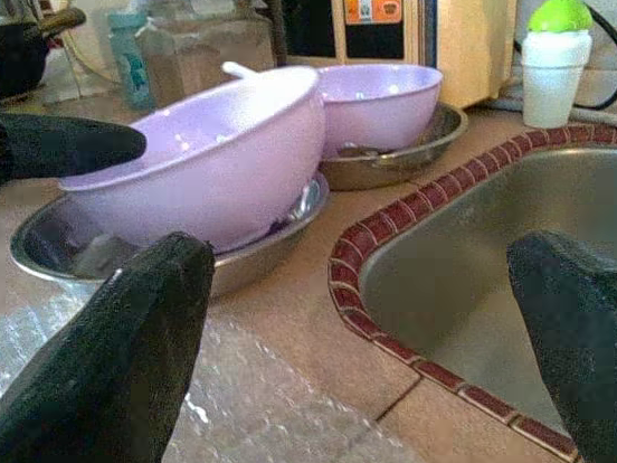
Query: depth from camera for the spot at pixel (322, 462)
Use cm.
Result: 13.7
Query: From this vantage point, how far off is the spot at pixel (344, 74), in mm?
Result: 395
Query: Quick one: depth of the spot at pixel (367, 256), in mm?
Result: 259
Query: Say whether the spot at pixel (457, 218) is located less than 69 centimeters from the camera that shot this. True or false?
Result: True.
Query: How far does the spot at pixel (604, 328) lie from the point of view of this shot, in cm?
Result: 6.7
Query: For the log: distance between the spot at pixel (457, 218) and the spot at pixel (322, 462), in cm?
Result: 22.8
